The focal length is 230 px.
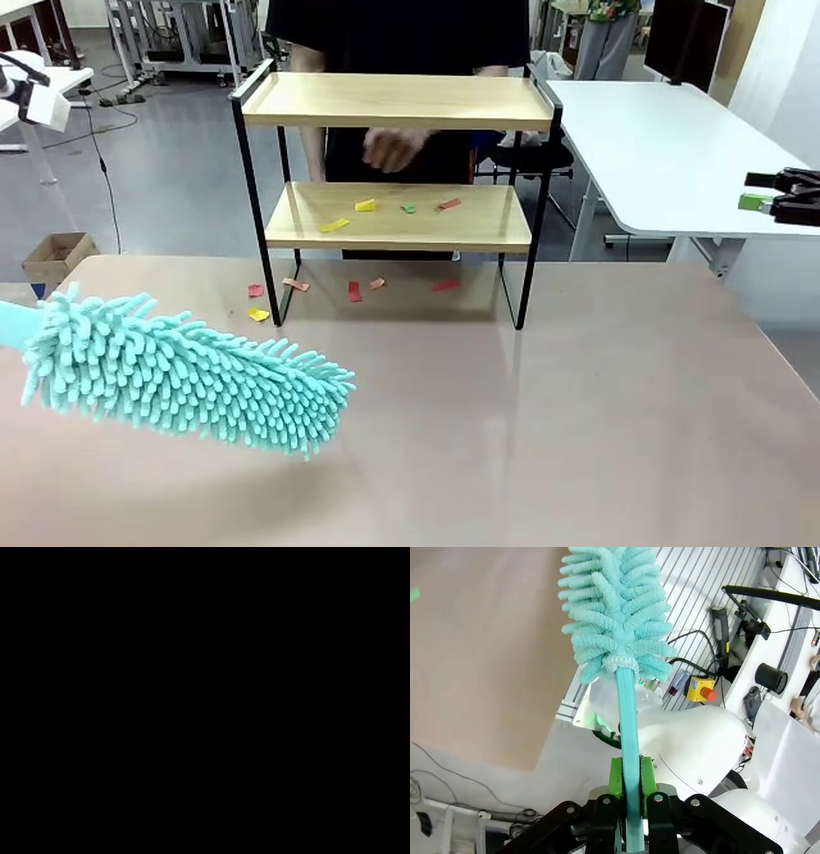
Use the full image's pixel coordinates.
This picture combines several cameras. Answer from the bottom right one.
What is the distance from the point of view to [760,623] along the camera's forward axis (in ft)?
2.064

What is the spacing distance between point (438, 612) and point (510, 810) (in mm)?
1766

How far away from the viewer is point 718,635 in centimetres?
67.8

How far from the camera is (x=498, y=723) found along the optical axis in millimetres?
418

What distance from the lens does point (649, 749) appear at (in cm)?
40.1

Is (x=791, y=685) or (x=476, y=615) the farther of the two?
(x=791, y=685)

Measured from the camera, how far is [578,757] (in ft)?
5.331

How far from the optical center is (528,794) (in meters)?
1.610

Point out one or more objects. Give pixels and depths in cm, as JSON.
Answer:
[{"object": "duster", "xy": [618, 604], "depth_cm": 12.1}]

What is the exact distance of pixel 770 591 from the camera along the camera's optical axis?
1.294 ft

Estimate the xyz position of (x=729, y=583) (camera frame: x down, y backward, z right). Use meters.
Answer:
(-0.403, -0.641, 0.377)

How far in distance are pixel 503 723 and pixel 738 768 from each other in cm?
80.5

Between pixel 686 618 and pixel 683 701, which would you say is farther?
pixel 683 701

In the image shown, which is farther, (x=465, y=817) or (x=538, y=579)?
(x=465, y=817)

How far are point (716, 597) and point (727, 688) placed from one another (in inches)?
12.68

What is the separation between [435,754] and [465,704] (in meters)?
1.298

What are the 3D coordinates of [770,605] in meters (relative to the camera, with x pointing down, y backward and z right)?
(-0.334, -0.614, 0.517)

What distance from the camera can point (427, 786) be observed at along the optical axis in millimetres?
1253
